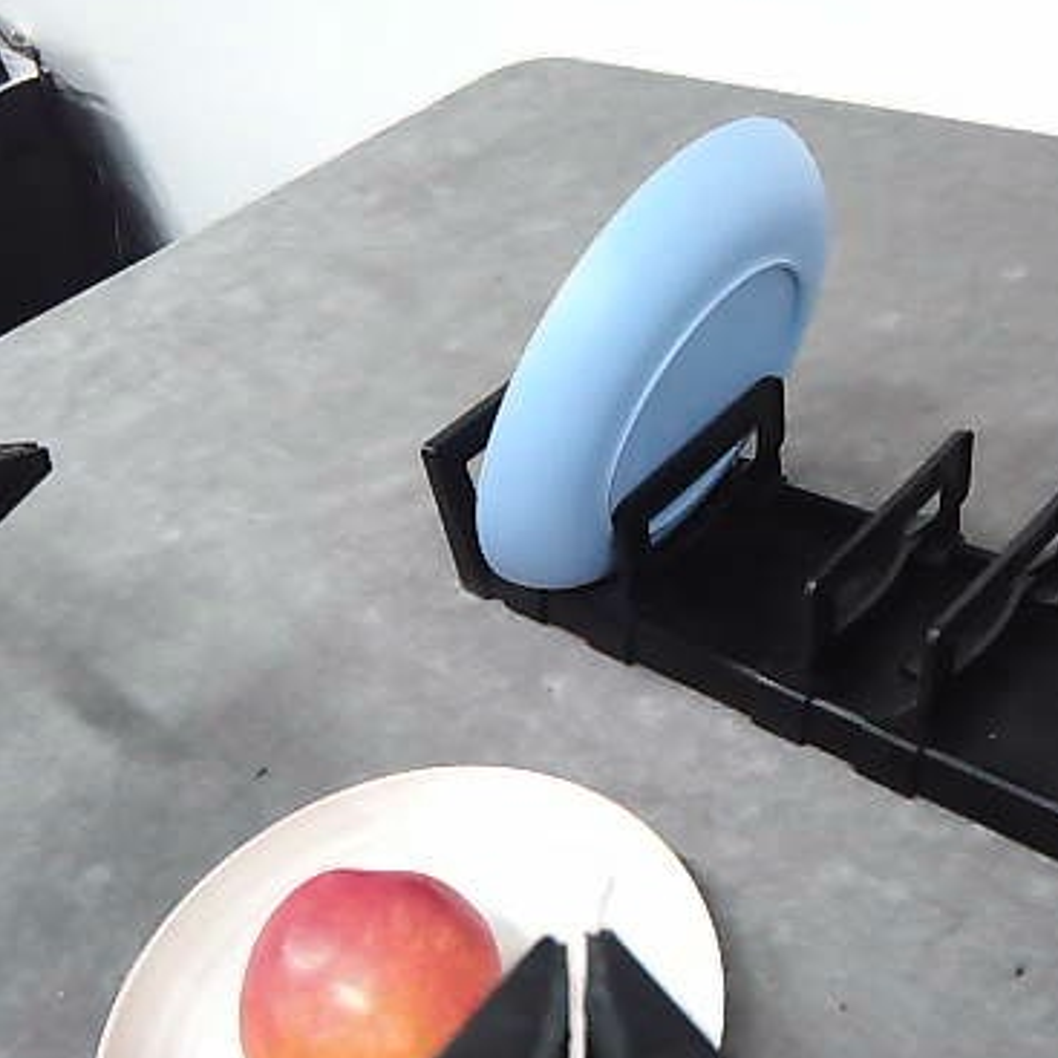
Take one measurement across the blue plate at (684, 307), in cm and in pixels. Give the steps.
True span: about 18.3 cm
Edge pixels: (479, 541), (814, 164)
Span in pixels = sqrt((814 - 479)^2 + (541 - 164)^2) = 504 px
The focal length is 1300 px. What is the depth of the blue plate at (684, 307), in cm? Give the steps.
Distance from the camera = focal length * true span / span in pixels = 1300 * 18.3 / 504 = 47.2 cm
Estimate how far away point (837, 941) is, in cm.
42.8
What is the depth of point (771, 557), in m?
0.558
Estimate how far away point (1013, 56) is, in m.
0.801
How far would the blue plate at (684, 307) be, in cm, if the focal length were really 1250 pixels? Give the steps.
Distance from the camera = focal length * true span / span in pixels = 1250 * 18.3 / 504 = 45.4 cm
